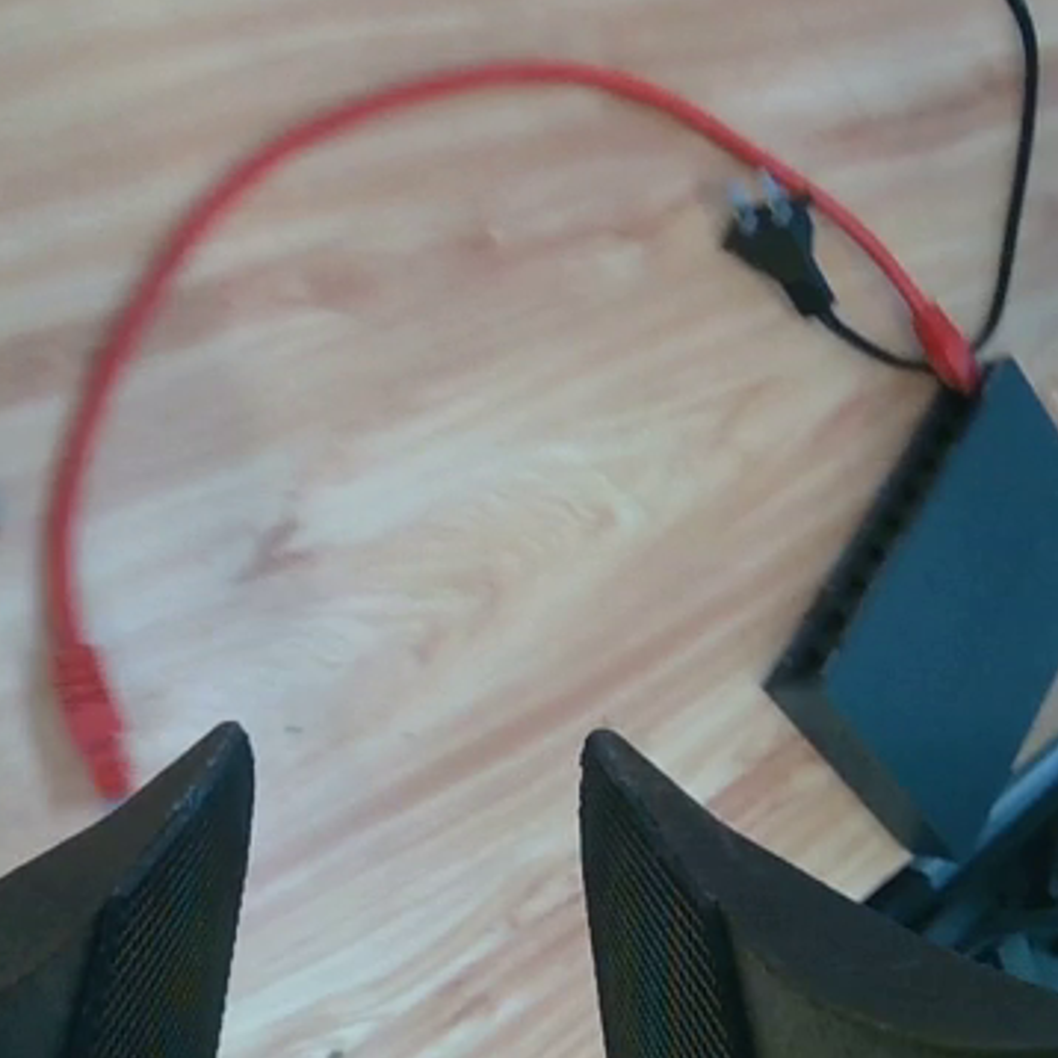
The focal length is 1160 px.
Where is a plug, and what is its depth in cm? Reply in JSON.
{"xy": [772, 229], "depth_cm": 37.6}
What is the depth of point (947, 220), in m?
0.439
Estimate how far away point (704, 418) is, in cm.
37.7
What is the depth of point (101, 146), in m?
0.278
